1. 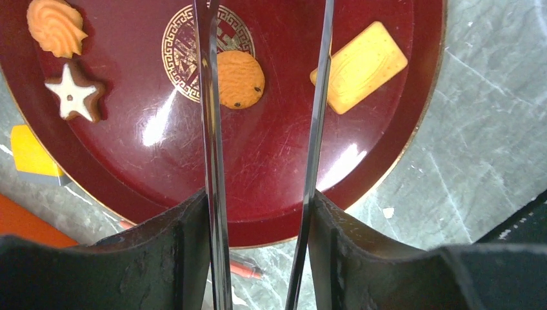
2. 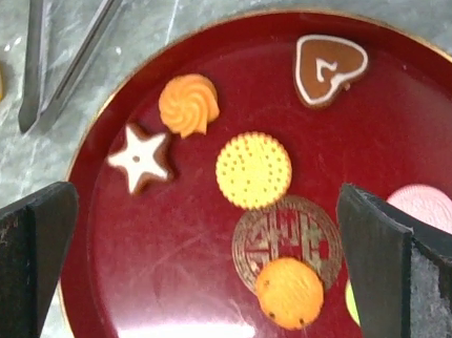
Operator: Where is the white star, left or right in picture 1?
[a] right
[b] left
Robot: [b] left
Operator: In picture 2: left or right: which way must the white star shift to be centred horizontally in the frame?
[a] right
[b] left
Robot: [a] right
